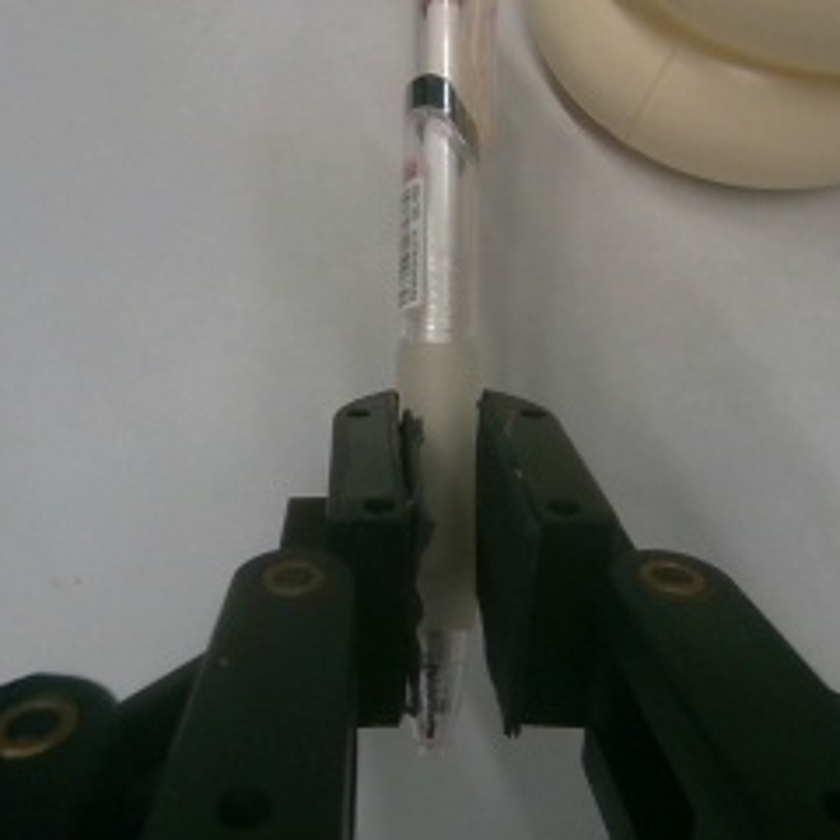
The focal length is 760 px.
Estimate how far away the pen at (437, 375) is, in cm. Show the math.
Real size ≈ 1.0 cm
Endpoints: (396, 374), (477, 376)
Size in pixels = √((477 - 396)² + (376 - 374)²) = 81 px
Depth = focal length · real size / size in pixels = 760 · 1.0 / 81 = 9.4 cm
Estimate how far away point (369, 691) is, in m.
0.082
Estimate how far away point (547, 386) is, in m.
0.152
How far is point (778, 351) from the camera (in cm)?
15.4
